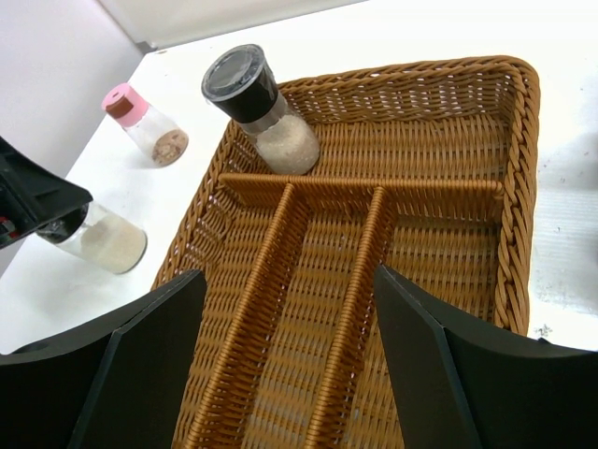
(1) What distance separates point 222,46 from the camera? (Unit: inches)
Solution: Around 25.1 in.
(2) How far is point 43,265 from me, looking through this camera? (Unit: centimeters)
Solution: Its depth is about 54.4 cm.
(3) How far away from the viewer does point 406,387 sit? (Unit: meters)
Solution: Its depth is about 0.105 m.
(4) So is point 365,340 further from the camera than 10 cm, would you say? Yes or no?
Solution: Yes
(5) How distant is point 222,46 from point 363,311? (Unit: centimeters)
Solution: My estimate is 55.7 cm.
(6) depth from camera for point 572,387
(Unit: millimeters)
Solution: It's about 45 mm away.
